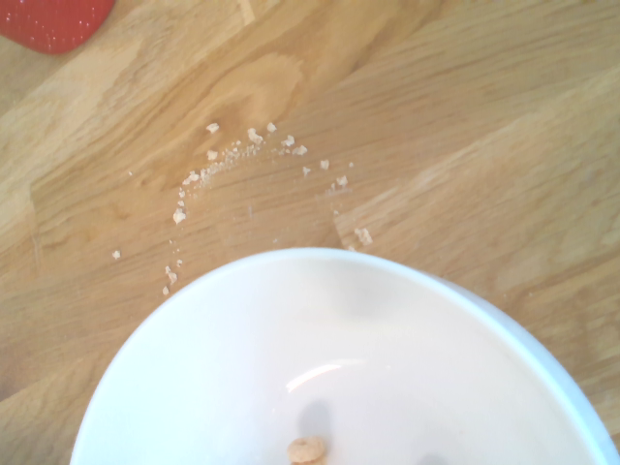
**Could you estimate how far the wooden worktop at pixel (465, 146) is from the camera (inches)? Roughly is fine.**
The camera is 8 in from the wooden worktop at pixel (465, 146).

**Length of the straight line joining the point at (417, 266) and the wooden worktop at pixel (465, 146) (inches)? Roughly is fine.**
Around 2 in, point to point.

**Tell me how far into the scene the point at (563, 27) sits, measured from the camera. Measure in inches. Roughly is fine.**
I'd estimate 8 in.

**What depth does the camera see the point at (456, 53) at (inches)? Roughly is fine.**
About 8 in.

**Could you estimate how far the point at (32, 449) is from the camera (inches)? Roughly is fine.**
11 in or so.

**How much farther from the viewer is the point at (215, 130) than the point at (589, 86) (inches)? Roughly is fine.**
Approximately 3 in.

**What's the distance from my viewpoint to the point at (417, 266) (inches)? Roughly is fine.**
It's roughly 8 in from the lens.

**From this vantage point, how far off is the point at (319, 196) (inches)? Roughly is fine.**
I'd estimate 9 in.

